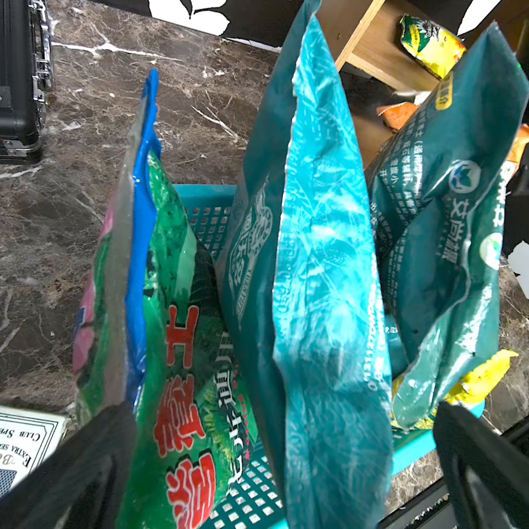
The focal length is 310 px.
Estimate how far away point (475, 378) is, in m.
0.230
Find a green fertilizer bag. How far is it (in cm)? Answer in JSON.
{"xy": [437, 181], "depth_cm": 18.9}
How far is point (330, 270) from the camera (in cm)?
11.9
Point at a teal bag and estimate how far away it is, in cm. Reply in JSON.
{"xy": [298, 283], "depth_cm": 11.5}
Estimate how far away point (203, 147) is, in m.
0.438
